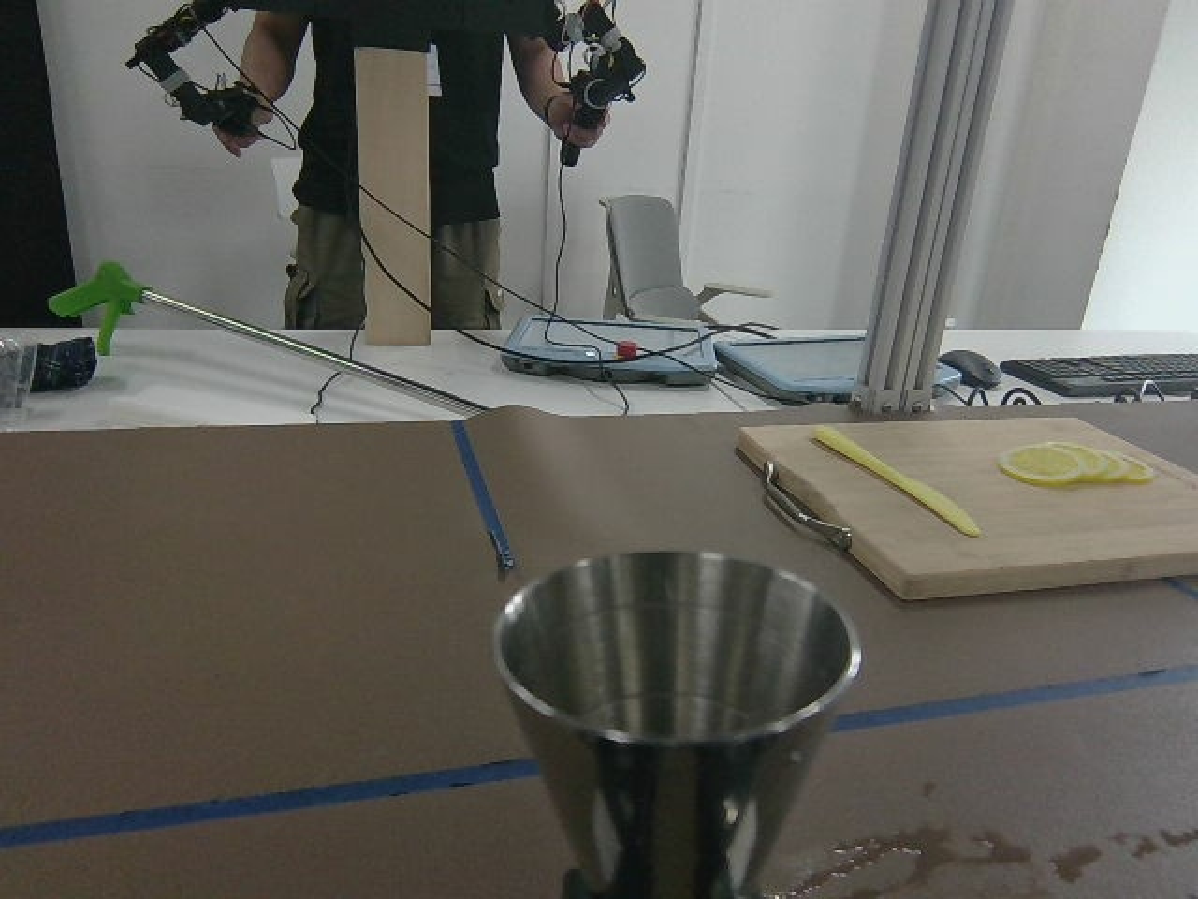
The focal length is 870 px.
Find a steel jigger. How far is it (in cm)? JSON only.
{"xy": [678, 750], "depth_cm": 15.8}
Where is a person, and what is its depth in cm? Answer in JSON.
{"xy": [476, 113], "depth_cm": 161.6}
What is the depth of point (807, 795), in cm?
34.7
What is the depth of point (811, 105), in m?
2.659
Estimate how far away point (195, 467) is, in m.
0.593
